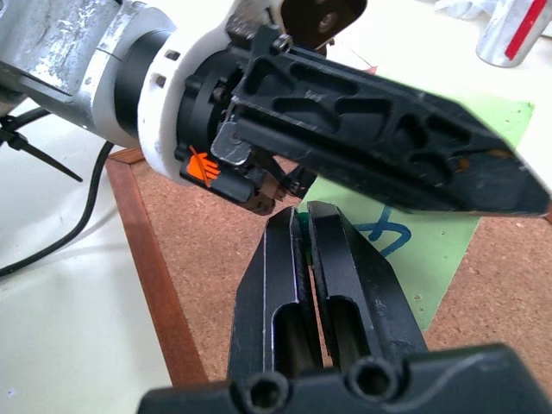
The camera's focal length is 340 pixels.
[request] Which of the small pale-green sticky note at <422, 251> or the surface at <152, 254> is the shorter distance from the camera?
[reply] It looks like the small pale-green sticky note at <422, 251> is nearer.
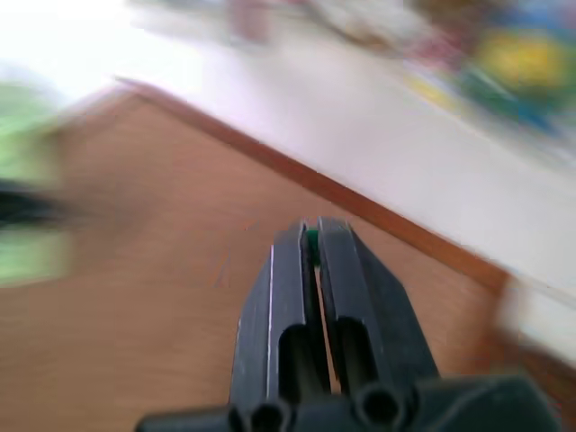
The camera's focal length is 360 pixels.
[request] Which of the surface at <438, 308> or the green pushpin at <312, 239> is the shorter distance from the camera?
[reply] It looks like the green pushpin at <312, 239> is nearer.
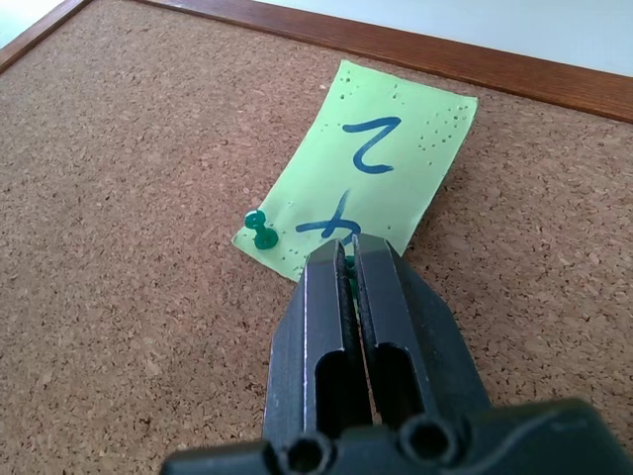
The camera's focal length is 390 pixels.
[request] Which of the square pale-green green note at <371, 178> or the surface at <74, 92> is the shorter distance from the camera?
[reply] It looks like the square pale-green green note at <371, 178> is nearer.
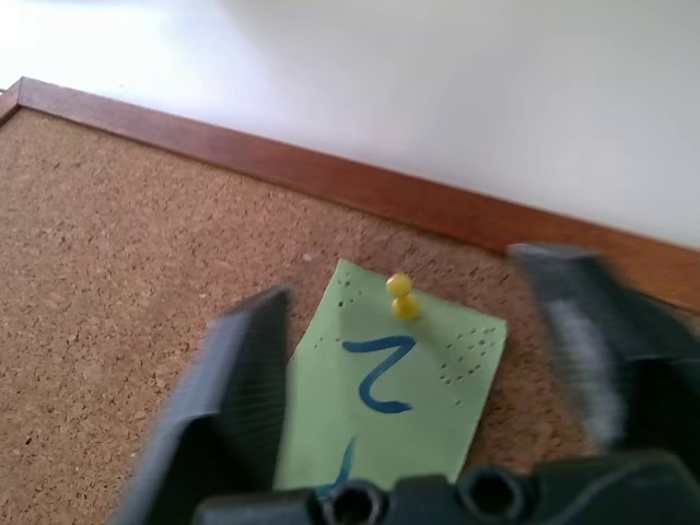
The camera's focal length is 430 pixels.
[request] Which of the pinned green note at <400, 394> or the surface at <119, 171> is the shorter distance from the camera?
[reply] It looks like the pinned green note at <400, 394> is nearer.
